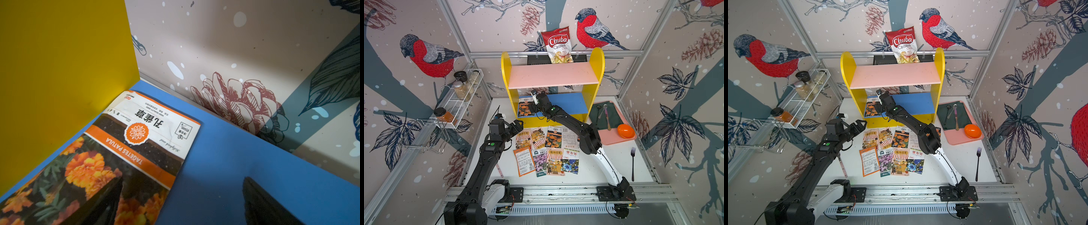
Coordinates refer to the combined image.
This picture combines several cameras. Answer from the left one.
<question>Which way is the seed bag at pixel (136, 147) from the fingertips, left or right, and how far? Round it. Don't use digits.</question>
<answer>Left by four centimetres</answer>
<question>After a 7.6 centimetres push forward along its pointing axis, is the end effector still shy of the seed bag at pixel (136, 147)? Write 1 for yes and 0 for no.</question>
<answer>0</answer>
